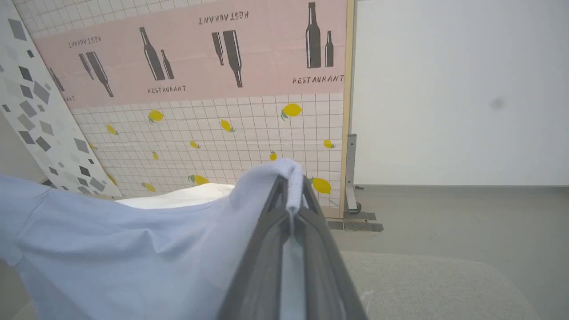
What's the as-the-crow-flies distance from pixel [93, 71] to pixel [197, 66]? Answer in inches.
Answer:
17.7 in
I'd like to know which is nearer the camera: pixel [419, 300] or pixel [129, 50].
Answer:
pixel [419, 300]
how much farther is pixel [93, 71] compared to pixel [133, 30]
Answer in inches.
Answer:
4.3 in
